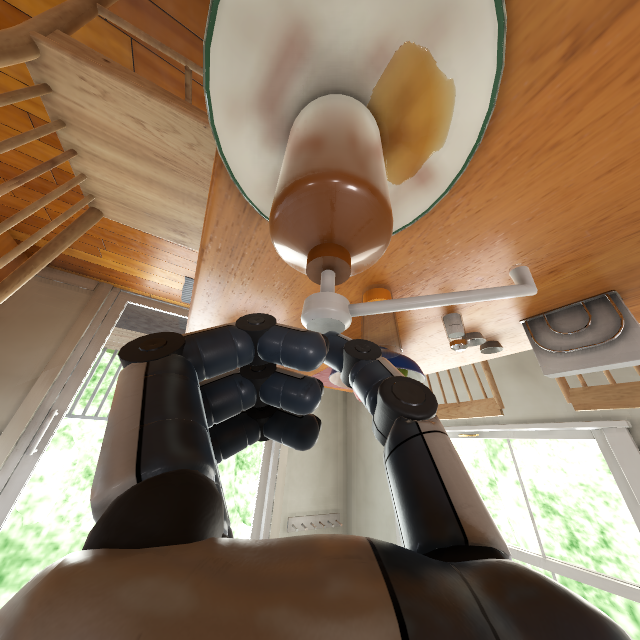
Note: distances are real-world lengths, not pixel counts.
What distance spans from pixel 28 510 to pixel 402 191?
19.869ft

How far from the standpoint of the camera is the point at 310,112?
189 mm

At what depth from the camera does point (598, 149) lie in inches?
9.15

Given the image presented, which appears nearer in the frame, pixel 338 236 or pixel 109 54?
pixel 338 236

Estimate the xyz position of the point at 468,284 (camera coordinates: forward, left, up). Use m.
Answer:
(0.427, -0.280, 0.067)

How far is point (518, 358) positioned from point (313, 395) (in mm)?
1681

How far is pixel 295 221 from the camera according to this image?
152 mm

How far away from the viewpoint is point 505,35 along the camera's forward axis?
160 mm

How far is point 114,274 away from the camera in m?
1.695

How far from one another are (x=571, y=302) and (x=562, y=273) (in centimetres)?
12.4

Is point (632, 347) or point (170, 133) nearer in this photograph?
point (632, 347)

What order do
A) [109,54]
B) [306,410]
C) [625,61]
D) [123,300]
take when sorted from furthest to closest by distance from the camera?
[123,300] → [109,54] → [625,61] → [306,410]

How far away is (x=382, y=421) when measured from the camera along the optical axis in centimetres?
8.7

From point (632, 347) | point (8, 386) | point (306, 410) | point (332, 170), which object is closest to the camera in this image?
point (306, 410)

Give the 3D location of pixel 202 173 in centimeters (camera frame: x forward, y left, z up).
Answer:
(56.9, 29.5, 36.8)

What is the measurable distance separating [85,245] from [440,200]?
6.717ft

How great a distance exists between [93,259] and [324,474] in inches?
98.57

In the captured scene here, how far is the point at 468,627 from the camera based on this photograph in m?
0.023

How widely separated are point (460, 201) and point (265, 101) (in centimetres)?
24.7

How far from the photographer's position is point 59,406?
1438 millimetres

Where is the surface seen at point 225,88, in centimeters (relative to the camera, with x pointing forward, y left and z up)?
(19.5, 8.1, 19.9)

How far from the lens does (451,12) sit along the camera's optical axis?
0.511 feet

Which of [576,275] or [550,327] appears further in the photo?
[550,327]
